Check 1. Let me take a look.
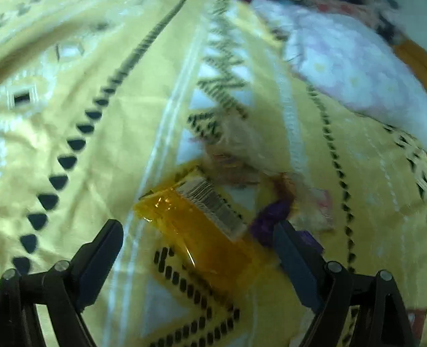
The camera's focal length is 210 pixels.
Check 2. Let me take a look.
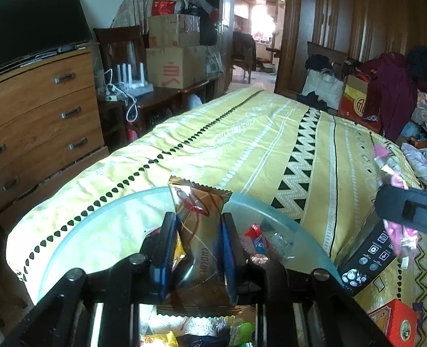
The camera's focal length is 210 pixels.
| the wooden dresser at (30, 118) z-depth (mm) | 603 |
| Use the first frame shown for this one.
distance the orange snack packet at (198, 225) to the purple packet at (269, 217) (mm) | 75 |
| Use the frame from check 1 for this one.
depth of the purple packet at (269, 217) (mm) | 186 |
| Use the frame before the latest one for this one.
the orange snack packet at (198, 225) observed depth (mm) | 144 |
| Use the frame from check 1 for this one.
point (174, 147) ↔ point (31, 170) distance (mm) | 131 |
